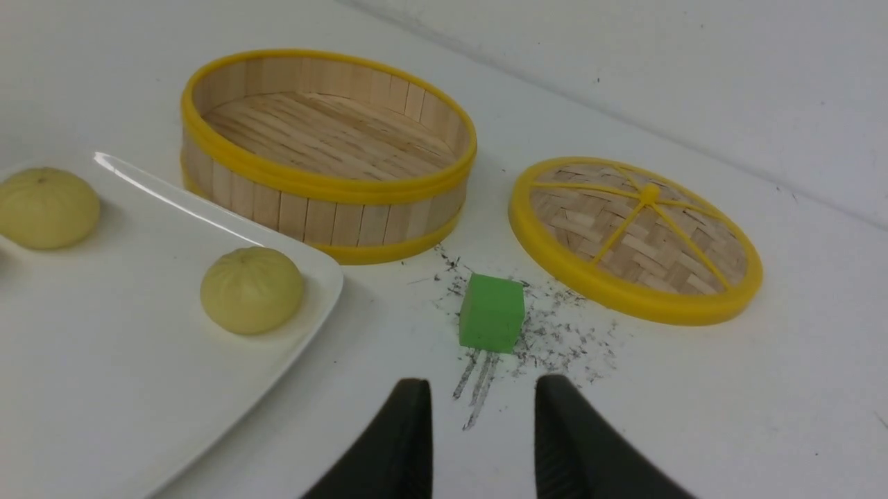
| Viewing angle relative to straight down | 54 degrees |
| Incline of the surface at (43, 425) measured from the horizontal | 1 degree |
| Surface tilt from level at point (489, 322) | 84 degrees |
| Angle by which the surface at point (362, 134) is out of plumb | 89 degrees |
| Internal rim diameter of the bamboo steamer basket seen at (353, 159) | 8.4 inches |
